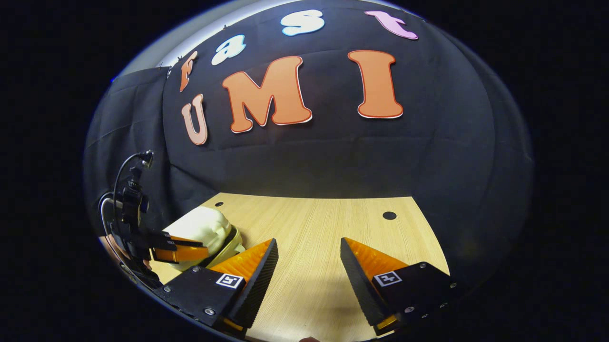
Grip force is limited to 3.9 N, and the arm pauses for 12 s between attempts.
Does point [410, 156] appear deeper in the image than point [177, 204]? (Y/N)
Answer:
N
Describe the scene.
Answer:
A fisheye view looks past two black and orange gripper fingers onto a light wooden tabletop. At the left, another black and orange device is beside a rounded cream-coloured object. Behind the table hangs black cloth with colourful letters spelling "Fast UMI".
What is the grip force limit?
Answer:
3.9 N
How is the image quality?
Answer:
The fisheye image is fairly clear and adequately lit in the middle, with strong distortion and black edges.
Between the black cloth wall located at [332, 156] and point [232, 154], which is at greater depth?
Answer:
point [232, 154]
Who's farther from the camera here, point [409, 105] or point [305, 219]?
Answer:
point [305, 219]
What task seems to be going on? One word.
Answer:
Grasping
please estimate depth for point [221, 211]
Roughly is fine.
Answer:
approx. 67 cm
